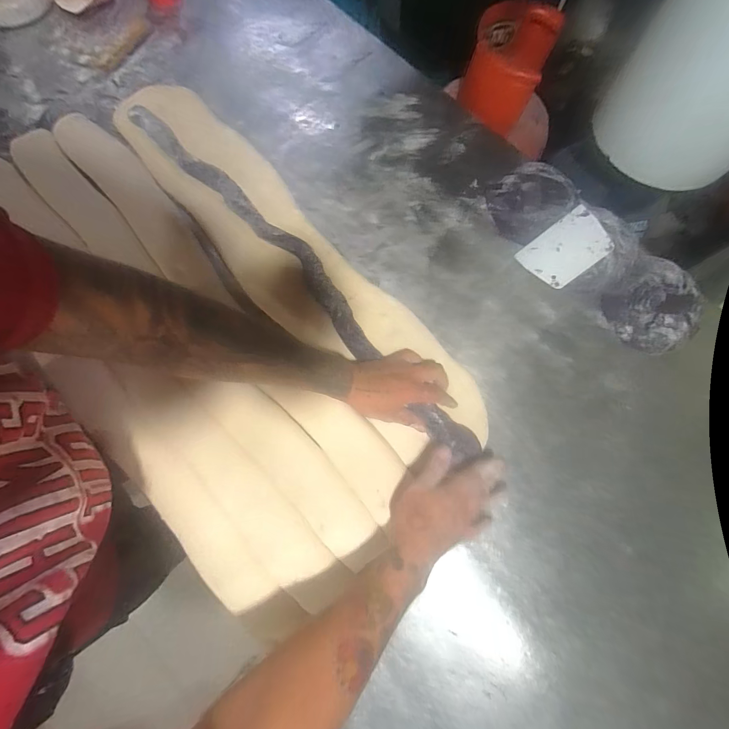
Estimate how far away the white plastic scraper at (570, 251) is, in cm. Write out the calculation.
Edge pixels: (533, 275), (601, 223)
Actual span: about 14.1 cm
Apparent span = sqrt((601 - 533)^2 + (275 - 223)^2) = 86 px
Focal length: about 360 px
Distance from the camera = focal length * actual span / apparent span = 360 * 14.1 / 86 = 59.0 cm
